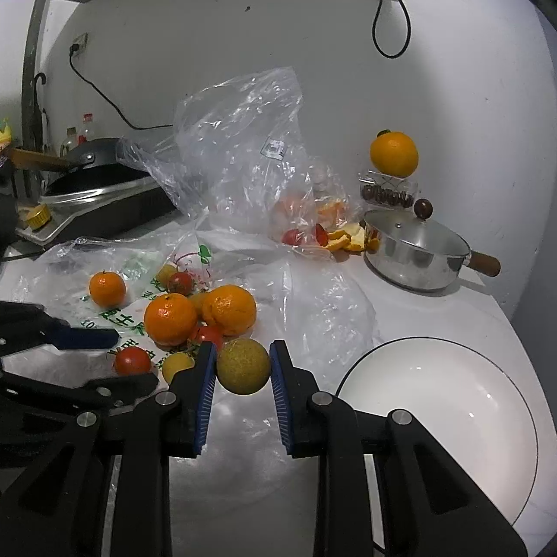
Measured side to side, is the large orange near (170, 318) larger than 2.5 inches? Return a boolean.

false

If you stretched a string from the steel pot near (413, 250) straight to the white plate near (417, 365), how long would it be?

approximately 6 inches

Estimate depth: the white plate.

approximately 7 inches

